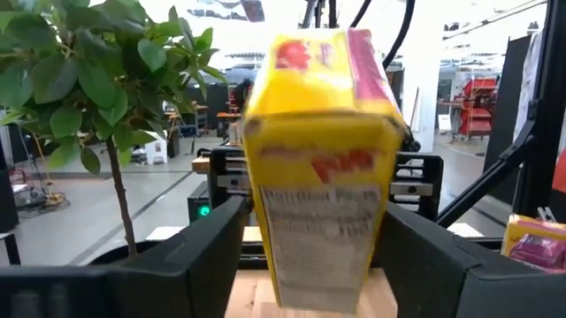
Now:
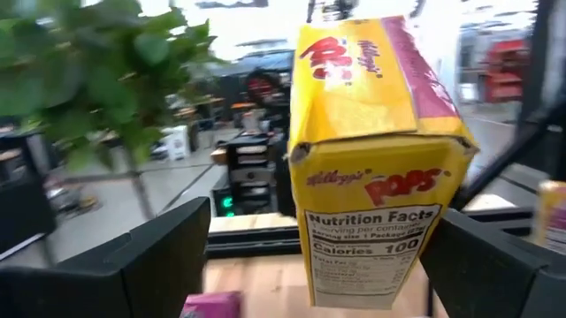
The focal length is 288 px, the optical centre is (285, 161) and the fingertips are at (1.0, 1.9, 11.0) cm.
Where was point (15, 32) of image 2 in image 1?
[14, 25]
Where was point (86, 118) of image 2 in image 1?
[74, 117]
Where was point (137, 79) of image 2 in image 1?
[130, 83]
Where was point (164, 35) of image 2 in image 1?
[165, 42]
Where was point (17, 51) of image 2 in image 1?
[14, 44]
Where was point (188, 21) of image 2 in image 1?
[192, 32]
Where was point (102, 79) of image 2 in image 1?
[97, 79]
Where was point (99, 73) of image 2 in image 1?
[94, 73]
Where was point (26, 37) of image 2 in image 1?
[25, 31]
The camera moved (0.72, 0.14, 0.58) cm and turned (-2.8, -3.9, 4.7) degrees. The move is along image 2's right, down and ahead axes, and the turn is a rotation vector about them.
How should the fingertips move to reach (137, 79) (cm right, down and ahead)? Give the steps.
Same point in image 1: (130, 83)
Lens distortion: small
With the camera's turn undone = (130, 83) rotated by (2.8, 3.9, -4.7) degrees = (146, 83)
Shift in x = 146 − 137 = 9 px, too small to triangulate
Depth by eye ≈ 25.6 cm
Right of the camera = (x − centre x) × depth / focal length = (137 − 285) × 25.6 / 288 = -13.2 cm
Down from the camera = (y − centre y) × depth / focal length = (79 − 161) × 25.6 / 288 = -7.3 cm
From the fingertips = (right, down, depth) − fingertips = (-13.2, -7.3, 25.6) − (1.0, 1.9, 11.0) = (-14.2, -9.2, 14.6) cm
Would closing now pinch that exact spot? no
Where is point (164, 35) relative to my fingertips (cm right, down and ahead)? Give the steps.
Same point in image 1: (165, 42)
Lens distortion: small, but the point shifts too little to triangulate reliably
Depth by eye ≈ 25.3 cm
Right of the camera = (x − centre x) × depth / focal length = (164 − 285) × 25.3 / 288 = -10.6 cm
Down from the camera = (y − centre y) × depth / focal length = (35 − 161) × 25.3 / 288 = -11.1 cm
From the fingertips = (right, down, depth) − fingertips = (-10.6, -11.1, 25.3) − (1.0, 1.9, 11.0) = (-11.6, -13.0, 14.3) cm
Would closing now pinch that exact spot? no
